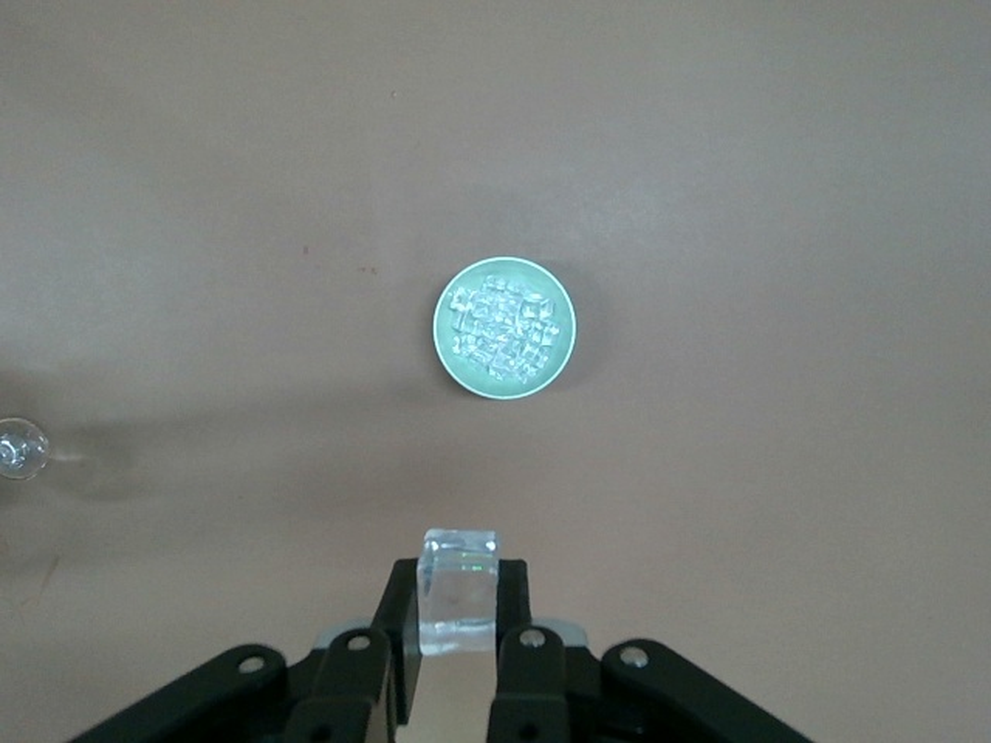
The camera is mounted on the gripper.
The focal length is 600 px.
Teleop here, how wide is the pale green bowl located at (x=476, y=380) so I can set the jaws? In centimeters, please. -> 13.5 centimeters
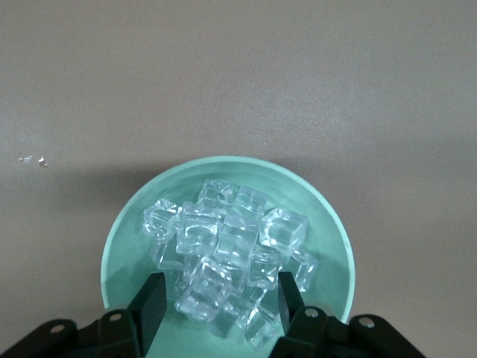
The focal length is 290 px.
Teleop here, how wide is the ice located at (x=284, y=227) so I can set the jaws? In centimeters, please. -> 2.7 centimeters
